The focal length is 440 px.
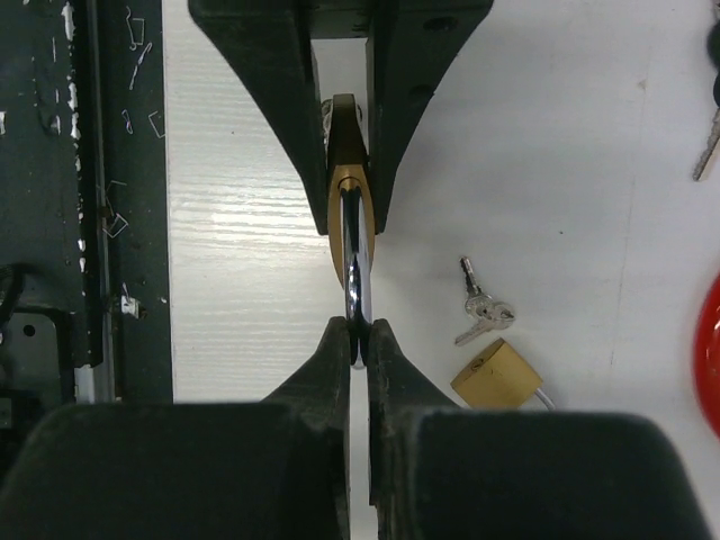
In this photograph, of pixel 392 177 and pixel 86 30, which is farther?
pixel 86 30

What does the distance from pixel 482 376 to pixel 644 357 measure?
9.1cm

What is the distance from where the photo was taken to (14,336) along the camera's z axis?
23.1cm

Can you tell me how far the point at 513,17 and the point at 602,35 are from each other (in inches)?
1.74

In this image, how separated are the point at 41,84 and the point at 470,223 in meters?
0.226

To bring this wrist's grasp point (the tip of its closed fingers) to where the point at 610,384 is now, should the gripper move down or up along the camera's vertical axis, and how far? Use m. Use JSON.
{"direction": "down", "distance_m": 0.041}

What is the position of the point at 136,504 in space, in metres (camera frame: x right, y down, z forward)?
(-0.016, 0.016, 0.030)

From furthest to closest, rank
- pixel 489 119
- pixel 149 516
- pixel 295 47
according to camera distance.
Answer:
pixel 489 119 > pixel 295 47 > pixel 149 516

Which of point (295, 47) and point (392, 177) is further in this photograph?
point (392, 177)

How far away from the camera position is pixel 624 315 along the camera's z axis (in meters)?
0.231

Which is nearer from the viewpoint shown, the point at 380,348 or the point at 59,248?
the point at 380,348

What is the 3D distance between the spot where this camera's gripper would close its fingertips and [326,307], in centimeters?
8.6

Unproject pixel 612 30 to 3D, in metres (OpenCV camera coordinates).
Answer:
(0.120, -0.118, 0.210)

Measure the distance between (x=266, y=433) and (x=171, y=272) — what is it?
0.722 ft

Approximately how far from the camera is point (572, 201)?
0.731ft

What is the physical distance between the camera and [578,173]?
22.1 cm

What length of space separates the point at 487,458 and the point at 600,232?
22.6 centimetres

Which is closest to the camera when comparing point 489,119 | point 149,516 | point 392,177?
point 149,516

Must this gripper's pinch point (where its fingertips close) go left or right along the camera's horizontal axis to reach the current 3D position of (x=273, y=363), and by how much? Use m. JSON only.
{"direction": "left", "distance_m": 0.048}

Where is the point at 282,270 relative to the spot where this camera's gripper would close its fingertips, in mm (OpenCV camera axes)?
(-42, -21, 81)

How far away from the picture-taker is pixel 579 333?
9.18 inches

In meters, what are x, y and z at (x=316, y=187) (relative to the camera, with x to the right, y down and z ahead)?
(-0.017, -0.032, 0.163)

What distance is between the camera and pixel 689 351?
0.234 m

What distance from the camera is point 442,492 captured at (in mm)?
31

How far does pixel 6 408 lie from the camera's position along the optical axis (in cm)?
23.5

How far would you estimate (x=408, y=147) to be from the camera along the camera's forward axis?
8.67 inches

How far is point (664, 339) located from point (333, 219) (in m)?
0.194
